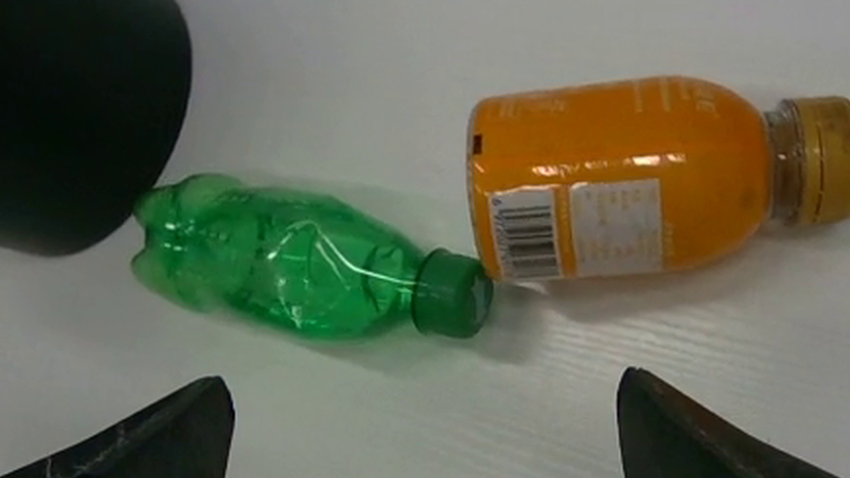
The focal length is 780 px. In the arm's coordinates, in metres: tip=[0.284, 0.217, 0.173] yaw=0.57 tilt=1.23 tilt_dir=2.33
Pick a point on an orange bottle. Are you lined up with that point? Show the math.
Orange bottle: at (631, 177)
Where the gripper would land if it went straight down: (629, 456)
Gap right in the picture ≈ 0.024 m
Gap up in the picture ≈ 0.073 m
Picture right, in the arm's axes = (cos(yaw), sin(yaw)) = (cos(0.57), sin(0.57)) = (0.842, 0.540)
Picture up, in the arm's axes = (-sin(yaw), cos(yaw)) = (-0.540, 0.842)
Move = gap right · picture right + gap up · picture up = 0.024 · (0.842, 0.540) + 0.073 · (-0.540, 0.842) = (-0.019, 0.074) m
New position = tip + move = (0.284, 0.217) + (-0.019, 0.074) = (0.265, 0.291) m
Distance to move = √((-0.019)² + 0.074²) = 0.076 m
Lined up (within 0.02 m)? 0.076 ≥ 0.02, so no
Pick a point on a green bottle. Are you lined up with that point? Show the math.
Green bottle: at (296, 261)
Where the gripper would land if it went straight down: (629, 456)
Gap right in the picture ≈ -0.107 m
Gap up in the picture ≈ 0.074 m
Picture right, in the arm's axes = (cos(yaw), sin(yaw)) = (cos(0.57), sin(0.57)) = (0.842, 0.540)
Picture up, in the arm's axes = (-sin(yaw), cos(yaw)) = (-0.540, 0.842)
Move = gap right · picture right + gap up · picture up = -0.107 · (0.842, 0.540) + 0.074 · (-0.540, 0.842) = (-0.130, 0.005) m
New position = tip + move = (0.284, 0.217) + (-0.130, 0.005) = (0.154, 0.222) m
Distance to move = √((-0.130)² + 0.005²) = 0.130 m
Lined up (within 0.02 m)? 0.130 ≥ 0.02, so no
